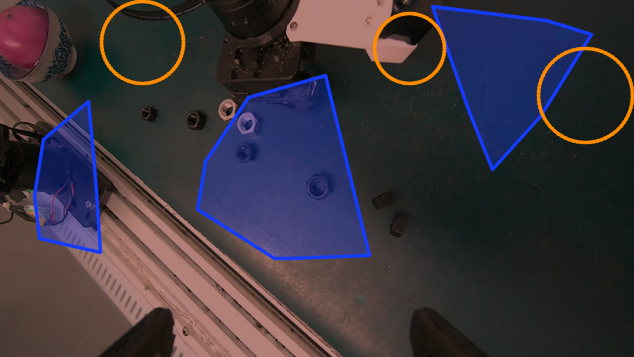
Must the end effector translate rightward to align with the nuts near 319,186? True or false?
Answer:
True
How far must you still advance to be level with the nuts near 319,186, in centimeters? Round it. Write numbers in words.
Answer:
Seventeen centimetres
